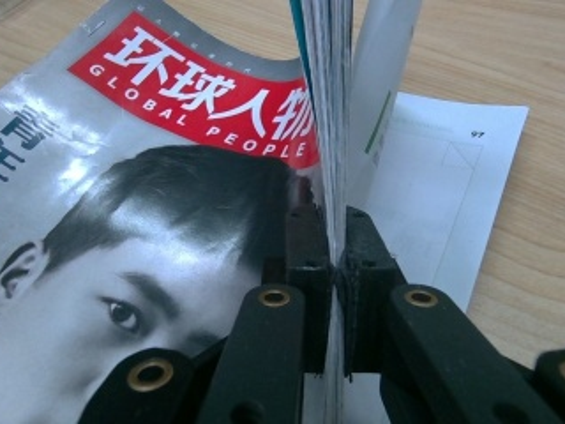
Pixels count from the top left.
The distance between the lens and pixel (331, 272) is 8 centimeters.
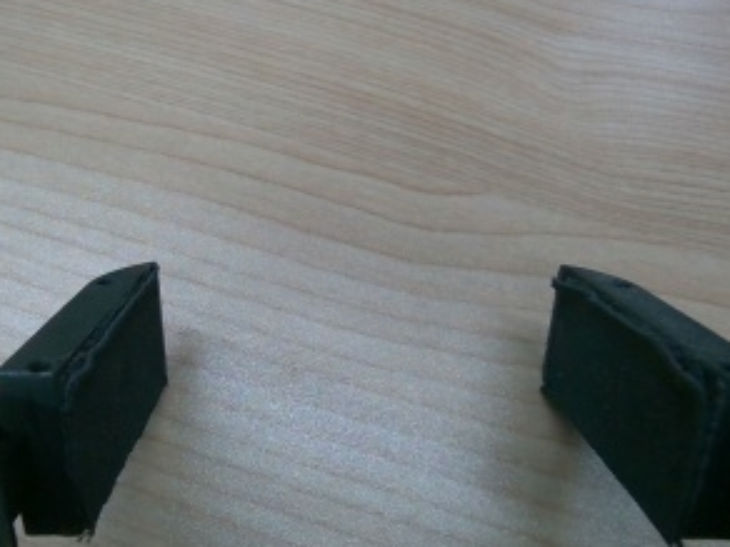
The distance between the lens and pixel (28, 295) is 11 centimeters.
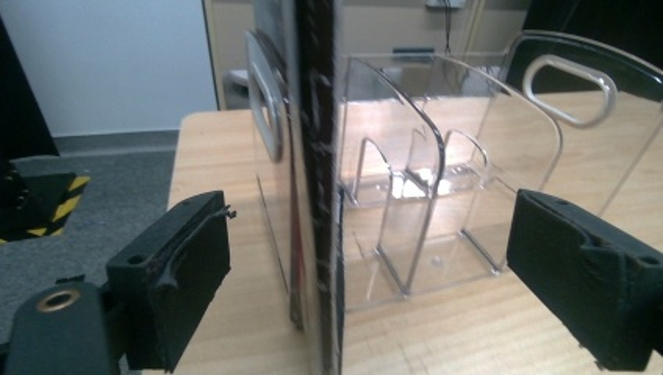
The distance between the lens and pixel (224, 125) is 42 centimeters.
